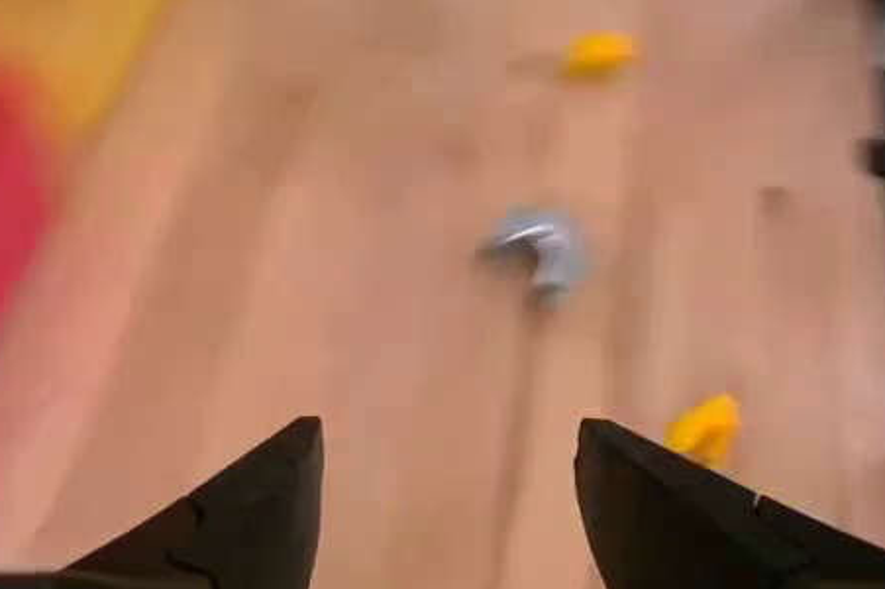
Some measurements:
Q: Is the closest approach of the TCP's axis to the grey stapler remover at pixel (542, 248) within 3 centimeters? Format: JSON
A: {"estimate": false}
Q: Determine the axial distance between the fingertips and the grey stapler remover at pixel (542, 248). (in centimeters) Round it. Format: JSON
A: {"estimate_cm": 23}
